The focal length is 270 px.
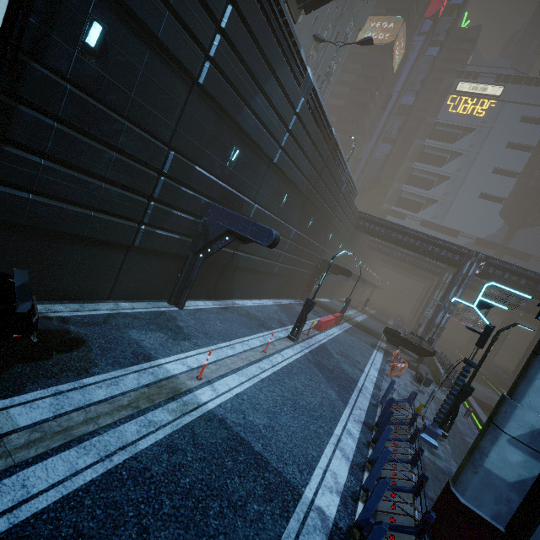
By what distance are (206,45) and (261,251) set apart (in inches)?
418

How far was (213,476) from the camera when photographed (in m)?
5.23

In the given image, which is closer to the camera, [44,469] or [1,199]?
[44,469]

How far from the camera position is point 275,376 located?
10.1 m

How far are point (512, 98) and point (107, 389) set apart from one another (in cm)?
8961

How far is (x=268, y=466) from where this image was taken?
19.8ft

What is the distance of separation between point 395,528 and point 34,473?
6.32m

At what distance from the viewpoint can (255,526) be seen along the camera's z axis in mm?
4680

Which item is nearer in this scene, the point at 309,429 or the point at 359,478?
the point at 359,478

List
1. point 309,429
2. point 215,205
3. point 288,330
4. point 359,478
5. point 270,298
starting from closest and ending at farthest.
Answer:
point 359,478 < point 309,429 < point 215,205 < point 288,330 < point 270,298

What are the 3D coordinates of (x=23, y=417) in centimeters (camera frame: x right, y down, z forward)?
(-432, 258, 473)

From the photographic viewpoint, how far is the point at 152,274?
36.7 feet

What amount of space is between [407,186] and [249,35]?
69463mm

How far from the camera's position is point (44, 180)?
679 centimetres

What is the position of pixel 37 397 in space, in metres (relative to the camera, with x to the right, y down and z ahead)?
(-4.46, 2.45, 5.18)

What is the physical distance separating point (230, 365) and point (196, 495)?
15.4ft

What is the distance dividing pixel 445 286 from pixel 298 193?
34.9m

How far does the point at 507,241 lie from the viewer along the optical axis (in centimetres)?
6100

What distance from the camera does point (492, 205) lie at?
2377 inches

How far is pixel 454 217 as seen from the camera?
63312mm

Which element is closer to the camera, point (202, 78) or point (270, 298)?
point (202, 78)

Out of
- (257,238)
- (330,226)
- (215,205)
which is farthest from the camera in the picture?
(330,226)

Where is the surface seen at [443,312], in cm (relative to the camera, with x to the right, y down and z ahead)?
(1983, 487, 3088)
